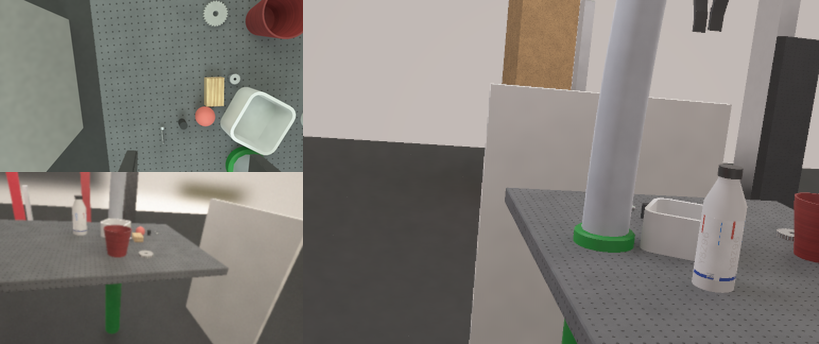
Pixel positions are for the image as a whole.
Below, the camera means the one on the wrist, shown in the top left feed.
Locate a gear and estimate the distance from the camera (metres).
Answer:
[233, 78], 0.445 metres

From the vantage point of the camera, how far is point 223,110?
0.473 m

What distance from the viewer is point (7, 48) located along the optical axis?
0.586 meters

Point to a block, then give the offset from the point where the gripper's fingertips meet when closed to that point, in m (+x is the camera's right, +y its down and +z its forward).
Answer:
(214,91), offset (0.106, -0.044, 0.301)

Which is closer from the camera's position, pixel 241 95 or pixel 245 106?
pixel 245 106

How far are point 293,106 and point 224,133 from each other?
169mm

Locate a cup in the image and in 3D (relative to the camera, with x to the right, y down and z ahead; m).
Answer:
[276,19], at (0.264, -0.141, 0.434)

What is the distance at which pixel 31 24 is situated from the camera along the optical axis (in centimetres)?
72.3

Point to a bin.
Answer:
[258,120]

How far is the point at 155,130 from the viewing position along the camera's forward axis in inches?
18.74

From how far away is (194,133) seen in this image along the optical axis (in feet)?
1.573

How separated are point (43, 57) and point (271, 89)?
2.500 ft

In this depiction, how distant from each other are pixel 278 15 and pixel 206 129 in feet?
0.936

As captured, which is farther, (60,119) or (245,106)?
(60,119)

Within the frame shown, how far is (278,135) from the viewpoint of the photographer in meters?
0.432

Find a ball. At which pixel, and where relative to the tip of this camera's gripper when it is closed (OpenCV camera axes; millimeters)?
(205, 116), offset (84, 8, 290)

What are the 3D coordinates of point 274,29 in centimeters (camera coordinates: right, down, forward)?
(25.8, -11.8, 42.9)

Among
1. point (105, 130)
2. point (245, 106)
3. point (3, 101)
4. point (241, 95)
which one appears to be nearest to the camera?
point (245, 106)

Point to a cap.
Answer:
(182, 124)

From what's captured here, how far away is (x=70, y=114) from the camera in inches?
39.74

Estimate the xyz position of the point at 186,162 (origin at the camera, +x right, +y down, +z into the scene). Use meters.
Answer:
(0.082, 0.183, 0.491)

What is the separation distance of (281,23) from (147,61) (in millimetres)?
286

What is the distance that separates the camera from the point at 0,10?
0.569 metres
